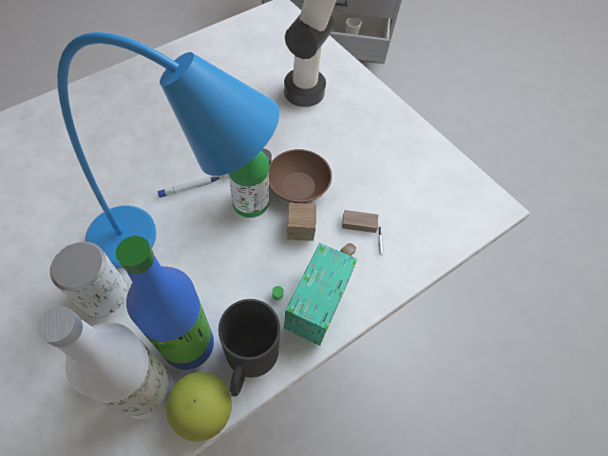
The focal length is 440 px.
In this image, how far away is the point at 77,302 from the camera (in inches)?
23.33

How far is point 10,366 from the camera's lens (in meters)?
0.602

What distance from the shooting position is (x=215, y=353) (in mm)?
633

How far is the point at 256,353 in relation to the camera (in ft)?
2.080

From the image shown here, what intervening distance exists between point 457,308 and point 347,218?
102.8cm

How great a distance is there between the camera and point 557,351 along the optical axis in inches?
61.27

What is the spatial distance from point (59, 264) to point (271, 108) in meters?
0.368

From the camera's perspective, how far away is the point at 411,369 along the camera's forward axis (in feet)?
4.887

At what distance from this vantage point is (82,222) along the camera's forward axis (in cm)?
72.4

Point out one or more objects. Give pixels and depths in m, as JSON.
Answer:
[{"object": "bottle", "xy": [108, 363], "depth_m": 0.406}, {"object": "block", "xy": [360, 221], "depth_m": 0.743}, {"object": "can", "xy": [88, 278], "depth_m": 0.561}, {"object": "bowl", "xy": [299, 176], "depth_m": 0.797}]

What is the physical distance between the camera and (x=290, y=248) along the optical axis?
0.727 m

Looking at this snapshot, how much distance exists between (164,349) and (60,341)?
0.639 ft

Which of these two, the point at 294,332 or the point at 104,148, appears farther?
the point at 104,148

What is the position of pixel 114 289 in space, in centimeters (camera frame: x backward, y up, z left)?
(-61.6, -8.8, 27.2)

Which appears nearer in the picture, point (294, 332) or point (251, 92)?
point (251, 92)

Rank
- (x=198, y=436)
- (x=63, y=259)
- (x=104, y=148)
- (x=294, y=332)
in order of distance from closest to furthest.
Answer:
1. (x=198, y=436)
2. (x=63, y=259)
3. (x=294, y=332)
4. (x=104, y=148)

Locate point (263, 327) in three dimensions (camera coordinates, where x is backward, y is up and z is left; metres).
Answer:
(-0.652, -0.147, 0.061)

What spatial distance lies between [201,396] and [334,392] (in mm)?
982
